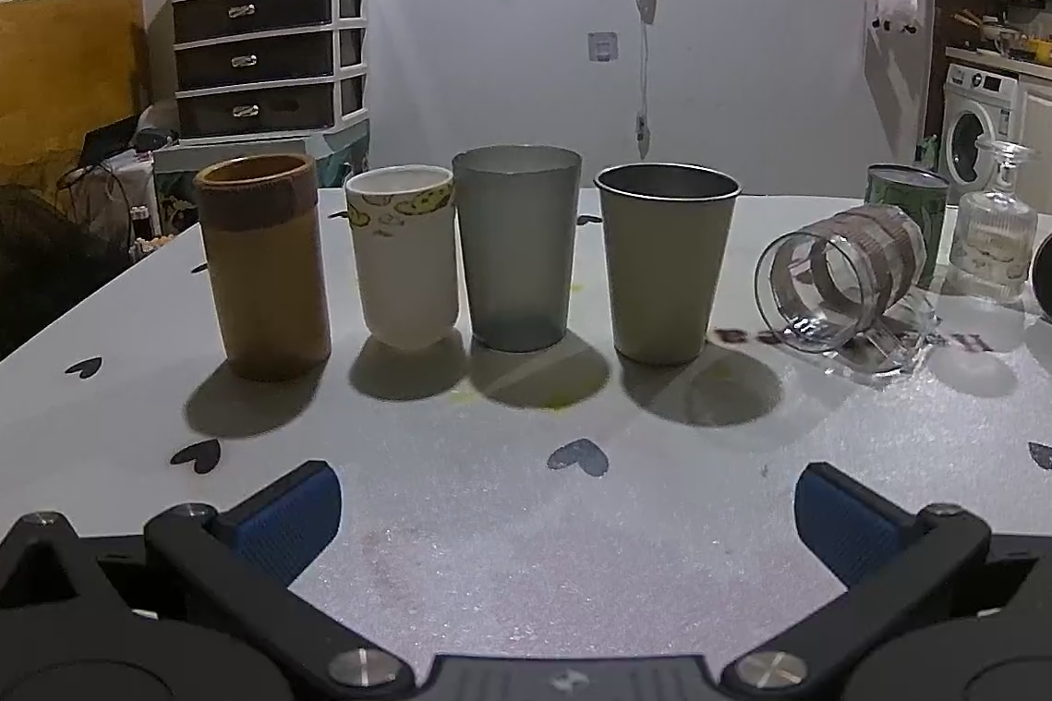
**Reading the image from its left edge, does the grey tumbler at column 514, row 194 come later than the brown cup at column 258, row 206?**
yes

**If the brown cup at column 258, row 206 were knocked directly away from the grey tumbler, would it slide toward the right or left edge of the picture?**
left

